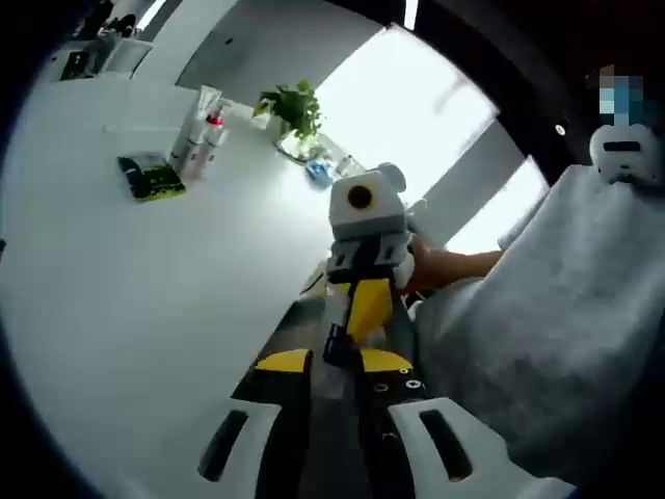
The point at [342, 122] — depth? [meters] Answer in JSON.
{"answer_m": 2.254}

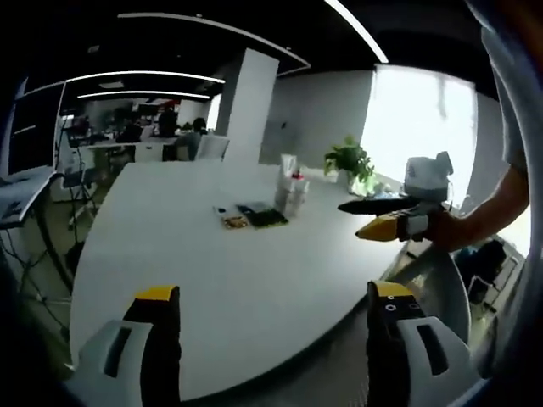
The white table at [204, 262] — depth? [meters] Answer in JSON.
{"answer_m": 0.299}

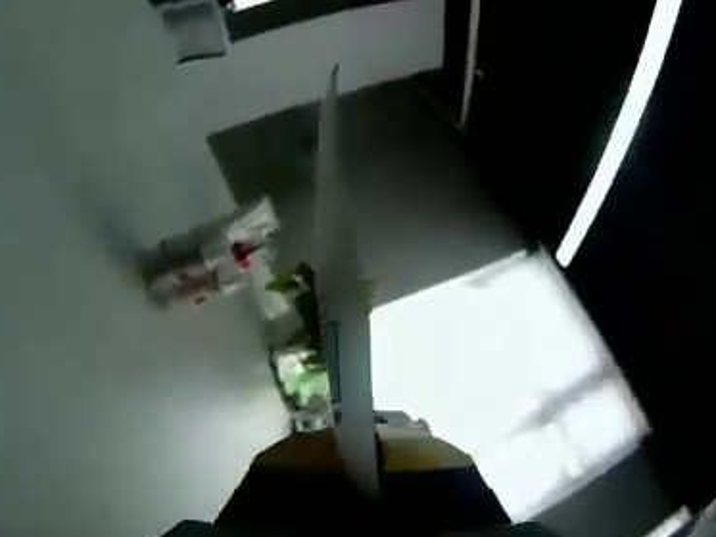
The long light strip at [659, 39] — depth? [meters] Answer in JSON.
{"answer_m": 1.137}

